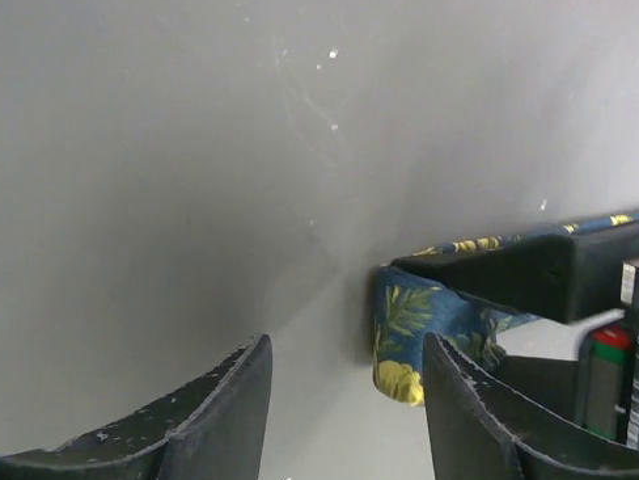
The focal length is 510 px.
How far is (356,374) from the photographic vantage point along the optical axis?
18.7 cm

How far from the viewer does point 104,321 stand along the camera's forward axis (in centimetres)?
12.6

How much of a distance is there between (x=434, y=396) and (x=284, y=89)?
0.305ft

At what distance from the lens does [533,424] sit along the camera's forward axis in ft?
0.257

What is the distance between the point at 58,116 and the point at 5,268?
34 millimetres

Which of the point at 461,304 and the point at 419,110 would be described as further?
the point at 419,110

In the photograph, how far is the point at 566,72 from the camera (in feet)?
0.825

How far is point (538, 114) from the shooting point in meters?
0.240

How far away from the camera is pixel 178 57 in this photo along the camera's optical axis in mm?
128

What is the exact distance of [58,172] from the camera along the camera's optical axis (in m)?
0.115

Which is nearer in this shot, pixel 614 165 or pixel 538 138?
pixel 538 138

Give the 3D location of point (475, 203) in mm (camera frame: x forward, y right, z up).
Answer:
(219, 68, 16)

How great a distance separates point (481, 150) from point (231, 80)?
4.71 inches

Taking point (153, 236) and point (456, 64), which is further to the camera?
point (456, 64)

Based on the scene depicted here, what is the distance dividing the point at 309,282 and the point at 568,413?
0.295 ft

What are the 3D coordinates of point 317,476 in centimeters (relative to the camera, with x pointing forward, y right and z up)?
(18.2, -0.1, -8.6)

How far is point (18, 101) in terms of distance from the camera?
0.109 metres

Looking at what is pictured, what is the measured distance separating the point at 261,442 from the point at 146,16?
10.5 centimetres

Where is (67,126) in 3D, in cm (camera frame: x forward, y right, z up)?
(11.5, -5.4, 2.4)

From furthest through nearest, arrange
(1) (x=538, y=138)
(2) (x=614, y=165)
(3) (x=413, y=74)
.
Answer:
(2) (x=614, y=165), (1) (x=538, y=138), (3) (x=413, y=74)

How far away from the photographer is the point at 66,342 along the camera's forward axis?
0.121 metres

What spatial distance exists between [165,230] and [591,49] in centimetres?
24.5

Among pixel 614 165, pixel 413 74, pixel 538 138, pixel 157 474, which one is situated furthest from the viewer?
pixel 614 165
